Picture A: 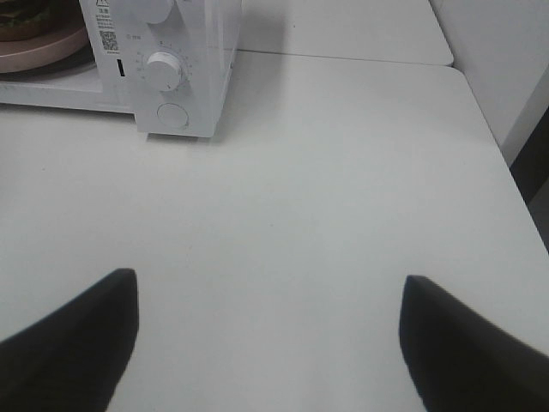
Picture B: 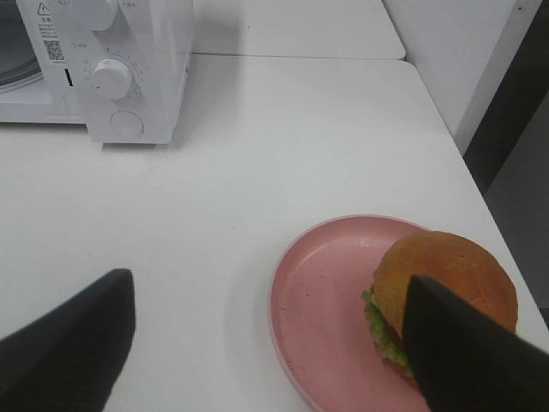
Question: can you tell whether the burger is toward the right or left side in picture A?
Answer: left

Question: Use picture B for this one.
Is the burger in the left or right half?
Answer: right

